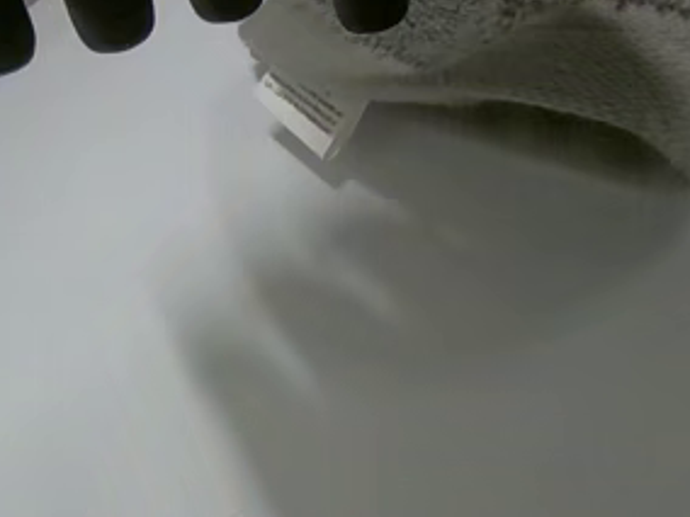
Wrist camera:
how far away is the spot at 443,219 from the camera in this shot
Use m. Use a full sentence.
From where the picture was taken, the spot at 443,219 is about 0.212 meters away.
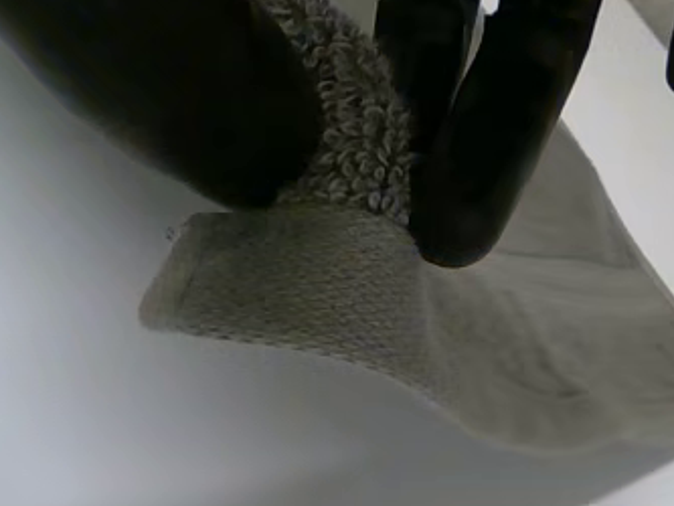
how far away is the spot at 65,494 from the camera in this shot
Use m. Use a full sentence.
From where the picture was taken, the spot at 65,494 is about 0.226 meters away.
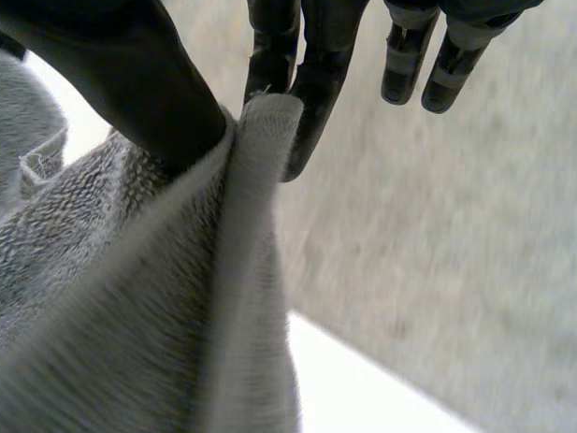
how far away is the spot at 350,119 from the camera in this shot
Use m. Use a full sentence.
From where the picture was taken, the spot at 350,119 is about 0.617 meters away.
